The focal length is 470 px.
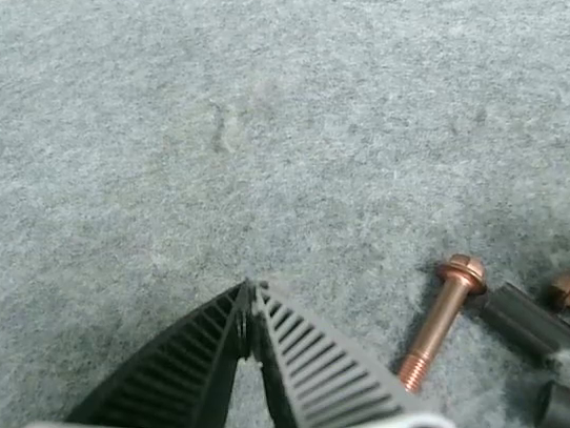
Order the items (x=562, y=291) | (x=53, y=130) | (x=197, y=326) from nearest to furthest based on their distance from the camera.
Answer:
(x=197, y=326) < (x=562, y=291) < (x=53, y=130)

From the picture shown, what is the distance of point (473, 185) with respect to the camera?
9.09 inches

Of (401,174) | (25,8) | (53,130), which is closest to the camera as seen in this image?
(401,174)

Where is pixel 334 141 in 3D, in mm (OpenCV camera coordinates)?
(28, -40, 263)

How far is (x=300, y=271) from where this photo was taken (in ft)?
0.696

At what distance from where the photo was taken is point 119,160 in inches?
10.85

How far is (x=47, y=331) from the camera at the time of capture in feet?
0.686

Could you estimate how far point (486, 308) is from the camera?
0.179 metres

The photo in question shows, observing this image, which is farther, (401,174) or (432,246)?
(401,174)

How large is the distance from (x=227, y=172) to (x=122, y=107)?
10.1cm

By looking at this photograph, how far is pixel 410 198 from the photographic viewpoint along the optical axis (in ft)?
0.757

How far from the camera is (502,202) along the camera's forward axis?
22.2cm

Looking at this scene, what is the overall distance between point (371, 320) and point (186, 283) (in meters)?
0.084

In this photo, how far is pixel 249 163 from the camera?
0.854ft

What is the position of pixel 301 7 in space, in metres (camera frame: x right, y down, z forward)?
(0.012, -0.153, 0.357)

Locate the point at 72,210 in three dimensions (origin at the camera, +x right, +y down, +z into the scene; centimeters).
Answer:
(-11.5, -0.2, 25.5)

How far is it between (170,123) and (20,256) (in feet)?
0.370

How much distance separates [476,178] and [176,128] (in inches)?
6.75

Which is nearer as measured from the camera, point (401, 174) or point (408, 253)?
point (408, 253)

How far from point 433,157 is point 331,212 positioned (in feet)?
0.206

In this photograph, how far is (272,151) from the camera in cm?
26.4

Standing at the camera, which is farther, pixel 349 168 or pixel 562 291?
pixel 349 168

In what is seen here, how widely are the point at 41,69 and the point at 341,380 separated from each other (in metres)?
0.348
